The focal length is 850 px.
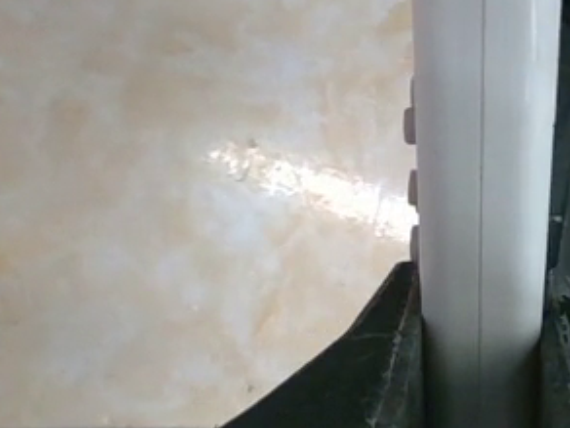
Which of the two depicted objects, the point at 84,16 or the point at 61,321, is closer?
the point at 61,321

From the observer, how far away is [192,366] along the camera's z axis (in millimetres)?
368

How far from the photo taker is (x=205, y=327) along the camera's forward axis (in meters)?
0.373

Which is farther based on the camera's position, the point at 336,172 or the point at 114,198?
the point at 336,172

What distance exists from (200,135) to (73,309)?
0.089m

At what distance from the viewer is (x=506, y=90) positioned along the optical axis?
0.297ft

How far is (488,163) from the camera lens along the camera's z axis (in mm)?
96

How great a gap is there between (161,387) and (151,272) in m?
0.047

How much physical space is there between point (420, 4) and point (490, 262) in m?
0.033

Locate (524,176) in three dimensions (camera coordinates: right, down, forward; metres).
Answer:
(0.028, -0.004, 0.096)

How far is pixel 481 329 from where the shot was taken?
0.356ft

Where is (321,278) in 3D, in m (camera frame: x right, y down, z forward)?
(0.018, 0.029, 0.391)

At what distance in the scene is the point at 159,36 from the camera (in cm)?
39.0

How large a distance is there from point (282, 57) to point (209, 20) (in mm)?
36

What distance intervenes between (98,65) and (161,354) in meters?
0.124

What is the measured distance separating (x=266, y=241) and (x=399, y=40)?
0.413 feet

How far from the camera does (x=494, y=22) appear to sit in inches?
3.42

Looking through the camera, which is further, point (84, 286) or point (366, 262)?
point (366, 262)

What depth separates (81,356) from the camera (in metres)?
0.357

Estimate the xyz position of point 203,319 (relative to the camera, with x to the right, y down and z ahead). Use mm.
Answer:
(-32, 44, 373)

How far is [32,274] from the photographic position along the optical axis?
358mm
